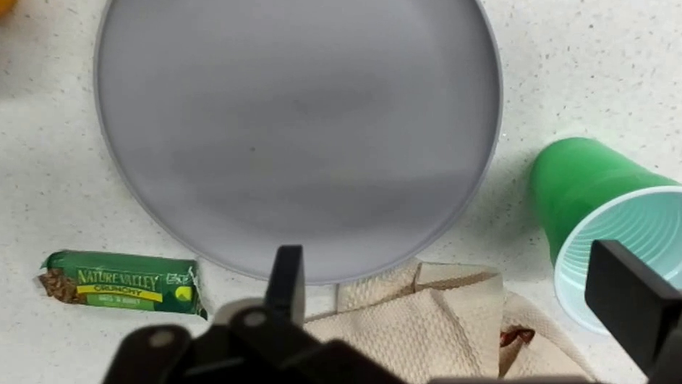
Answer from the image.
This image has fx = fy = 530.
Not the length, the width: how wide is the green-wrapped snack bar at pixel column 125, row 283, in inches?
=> 1.7
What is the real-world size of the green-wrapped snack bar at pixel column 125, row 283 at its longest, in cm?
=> 12.4
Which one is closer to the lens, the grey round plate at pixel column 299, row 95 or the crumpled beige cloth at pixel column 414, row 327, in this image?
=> grey round plate
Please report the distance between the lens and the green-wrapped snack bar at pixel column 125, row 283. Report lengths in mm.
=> 409
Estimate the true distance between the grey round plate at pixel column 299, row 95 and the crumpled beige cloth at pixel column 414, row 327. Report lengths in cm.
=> 19.5
